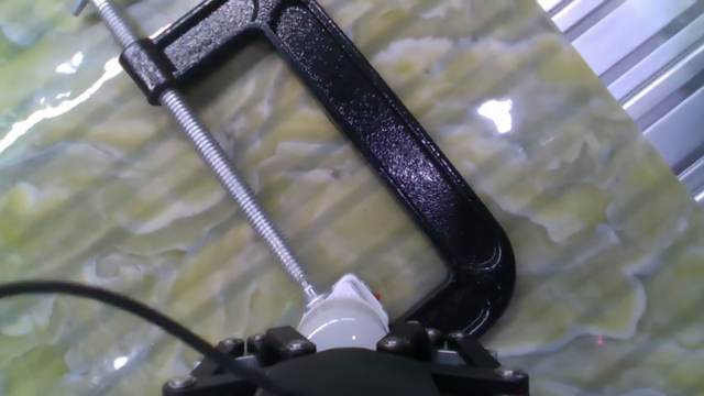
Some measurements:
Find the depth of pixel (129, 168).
Somewhere near 35.8 cm.
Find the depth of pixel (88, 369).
Somewhere near 35.0 cm.
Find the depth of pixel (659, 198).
Somewhere near 34.2 cm.
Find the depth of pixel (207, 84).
Somewhere near 35.9 cm.
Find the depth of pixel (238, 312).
Somewhere near 34.8 cm.
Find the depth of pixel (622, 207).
Somewhere near 34.2 cm.
